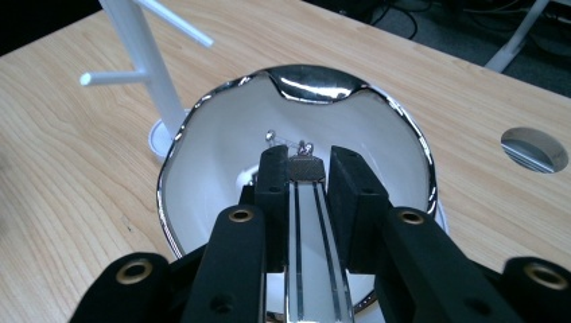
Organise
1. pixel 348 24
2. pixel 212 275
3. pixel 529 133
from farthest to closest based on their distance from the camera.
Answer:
pixel 348 24 > pixel 529 133 > pixel 212 275

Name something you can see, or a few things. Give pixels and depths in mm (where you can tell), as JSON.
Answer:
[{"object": "bowl", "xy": [216, 144], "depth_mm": 182}, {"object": "stand", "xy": [138, 46], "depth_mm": 184}, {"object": "flat silver strap", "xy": [306, 222]}]

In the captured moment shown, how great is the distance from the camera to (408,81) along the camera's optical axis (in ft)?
1.004

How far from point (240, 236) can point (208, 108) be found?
0.106 metres

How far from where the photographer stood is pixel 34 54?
37.2 centimetres

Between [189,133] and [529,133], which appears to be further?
[529,133]

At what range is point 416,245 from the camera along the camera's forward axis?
6.1 centimetres

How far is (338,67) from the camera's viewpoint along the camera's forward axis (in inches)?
12.78

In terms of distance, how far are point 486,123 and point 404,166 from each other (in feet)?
0.602

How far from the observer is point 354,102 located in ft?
0.486

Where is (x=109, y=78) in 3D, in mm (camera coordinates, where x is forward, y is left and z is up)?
(168, 101, 48)

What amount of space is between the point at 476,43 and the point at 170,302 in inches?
67.47

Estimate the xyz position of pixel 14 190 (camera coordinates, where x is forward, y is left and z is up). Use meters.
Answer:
(0.252, 0.235, -0.025)

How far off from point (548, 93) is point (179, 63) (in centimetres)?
39.1

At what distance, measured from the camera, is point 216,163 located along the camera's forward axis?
0.189 m

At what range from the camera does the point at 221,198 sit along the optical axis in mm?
190

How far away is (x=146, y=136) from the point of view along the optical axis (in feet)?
0.919

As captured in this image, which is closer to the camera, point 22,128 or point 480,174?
point 480,174
